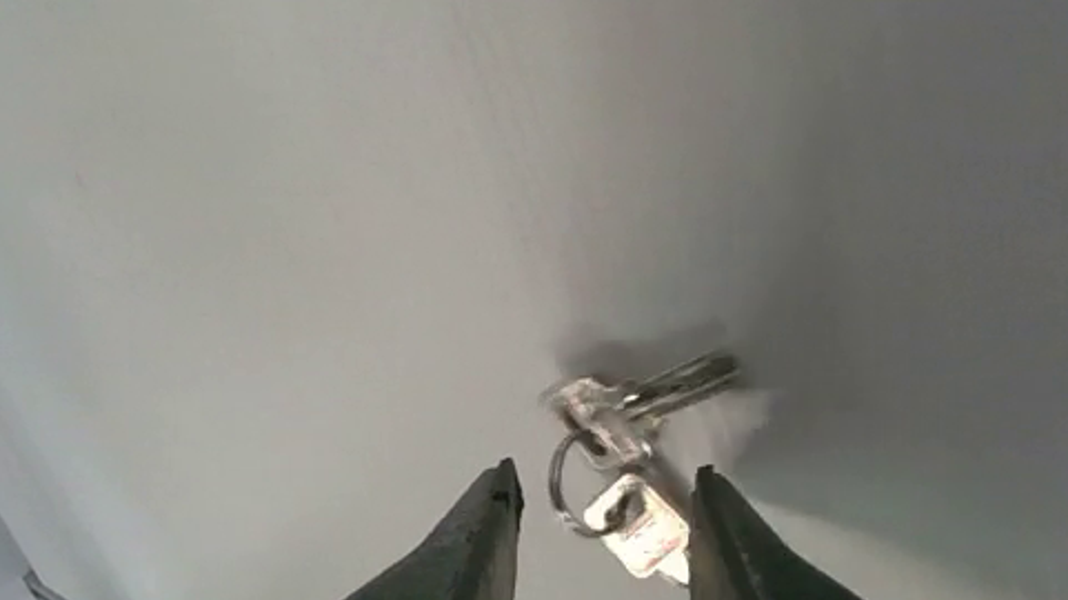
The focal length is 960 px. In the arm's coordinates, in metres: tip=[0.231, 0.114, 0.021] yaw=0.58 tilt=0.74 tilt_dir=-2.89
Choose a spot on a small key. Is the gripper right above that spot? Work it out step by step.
Small key: pixel (631, 510)
Where the gripper would land: (655, 444)
Error right in the picture: about -0.003 m
Error up in the picture: about -0.015 m
Picture right, in the arm's axes = (cos(yaw), sin(yaw)) = (cos(0.58), sin(0.58)) = (0.836, 0.548)
Picture up, in the arm's axes = (-sin(yaw), cos(yaw)) = (-0.548, 0.836)
Move = error right * picture right + error up * picture up = -0.003 * (0.836, 0.548) + (-0.015) * (-0.548, 0.836) = (0.006, -0.014) m
Target = tip + move = (0.231, 0.114) + (0.006, -0.014) = (0.237, 0.100) m
Length of the move = sqrt(0.006^2 + (-0.014)^2) = 0.015 m
Lined up (within 0.02 m)? 0.015 < 0.02, so yes
